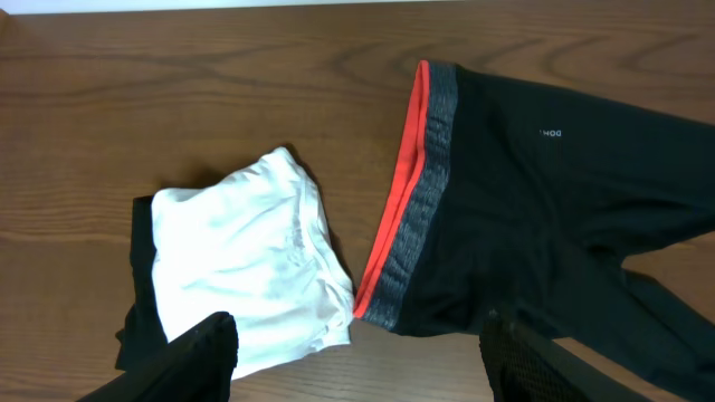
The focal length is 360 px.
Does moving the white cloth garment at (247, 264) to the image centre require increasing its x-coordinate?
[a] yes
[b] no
a

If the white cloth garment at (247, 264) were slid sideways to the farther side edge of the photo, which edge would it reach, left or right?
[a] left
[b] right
b

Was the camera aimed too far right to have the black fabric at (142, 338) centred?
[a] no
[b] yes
b

